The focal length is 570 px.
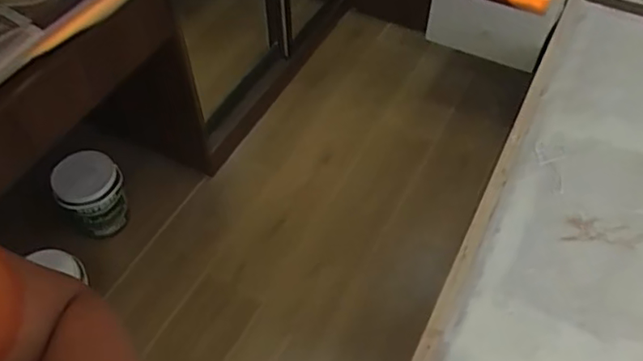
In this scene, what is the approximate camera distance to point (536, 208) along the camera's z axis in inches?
54.29

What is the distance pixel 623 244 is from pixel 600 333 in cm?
24.3

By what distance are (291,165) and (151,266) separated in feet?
1.85

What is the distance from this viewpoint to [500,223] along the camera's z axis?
1.35m

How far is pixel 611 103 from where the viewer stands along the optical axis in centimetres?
158.1

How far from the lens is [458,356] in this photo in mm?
1149

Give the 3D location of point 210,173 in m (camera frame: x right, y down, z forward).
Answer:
(-0.375, -0.023, 1.923)

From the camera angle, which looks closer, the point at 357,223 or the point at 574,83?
the point at 574,83

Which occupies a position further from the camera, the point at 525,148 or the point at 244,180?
the point at 244,180

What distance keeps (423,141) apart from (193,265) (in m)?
0.87

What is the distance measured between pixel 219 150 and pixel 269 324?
57.9 cm

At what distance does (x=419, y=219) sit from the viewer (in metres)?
1.91

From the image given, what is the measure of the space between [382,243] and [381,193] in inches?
6.90

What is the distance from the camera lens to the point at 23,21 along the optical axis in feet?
3.63

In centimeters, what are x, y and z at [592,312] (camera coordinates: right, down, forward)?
(58.3, 28.5, 122.8)

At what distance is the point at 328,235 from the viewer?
188.7cm

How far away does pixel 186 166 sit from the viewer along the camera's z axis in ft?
6.39

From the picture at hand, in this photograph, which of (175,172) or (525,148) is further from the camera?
(175,172)

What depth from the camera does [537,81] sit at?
1603 mm

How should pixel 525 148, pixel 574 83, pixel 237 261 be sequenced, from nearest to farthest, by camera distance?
pixel 525 148, pixel 574 83, pixel 237 261

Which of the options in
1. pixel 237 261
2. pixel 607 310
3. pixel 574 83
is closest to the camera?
pixel 607 310

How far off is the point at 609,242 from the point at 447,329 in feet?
1.52

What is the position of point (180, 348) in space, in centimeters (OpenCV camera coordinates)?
(-40.8, 48.8, 166.0)
